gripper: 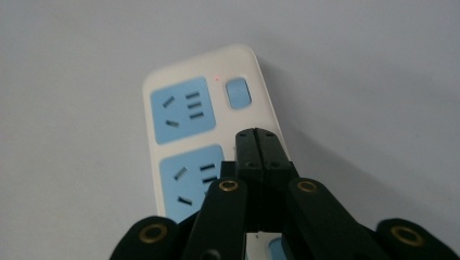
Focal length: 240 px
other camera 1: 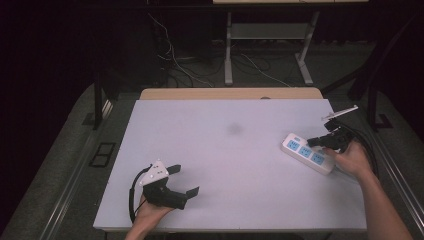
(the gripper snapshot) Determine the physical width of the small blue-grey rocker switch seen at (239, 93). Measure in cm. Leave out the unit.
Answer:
1.1
